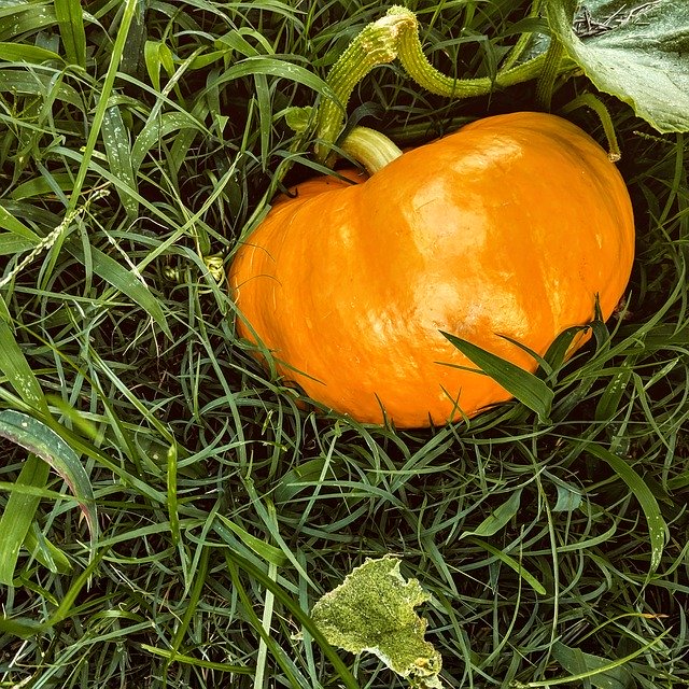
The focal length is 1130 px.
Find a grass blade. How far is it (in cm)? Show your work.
Position in the image: (509, 377)
Endpoints: (443, 333), (550, 406)
Apparent size = √((550 - 443)² + (406 - 333)²) = 130 px
Physical size ≈ 8.3 cm
Distance from the camera = focal length · physical size / apparent size = 1130 · 8.3 / 130 = 72.1 cm
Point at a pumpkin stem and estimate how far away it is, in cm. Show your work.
Position in the image: (412, 61)
Endpoints: (328, 85), (544, 55)
Apparent size = √((544 - 328)² + (85 - 55)²) = 218 px
Physical size ≈ 14.5 cm
Distance from the camera = focal length · physical size / apparent size = 1130 · 14.5 / 218 = 75.2 cm
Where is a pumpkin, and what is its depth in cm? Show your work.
Position in the image: (436, 267)
Endpoints: (252, 341), (627, 190)
Apparent size = √((627 - 252)² + (341 - 190)²) = 404 px
Physical size ≈ 25.9 cm
Distance from the camera = focal length · physical size / apparent size = 1130 · 25.9 / 404 = 72.4 cm
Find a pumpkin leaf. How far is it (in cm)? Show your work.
Position in the image: (380, 620)
Endpoints: (342, 582), (440, 685)
Apparent size = √((440 - 342)² + (685 - 582)²) = 142 px
Physical size ≈ 9.2 cm
Distance from the camera = focal length · physical size / apparent size = 1130 · 9.2 / 142 = 73.2 cm
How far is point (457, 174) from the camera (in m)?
0.709
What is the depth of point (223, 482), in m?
0.794
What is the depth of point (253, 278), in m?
0.784
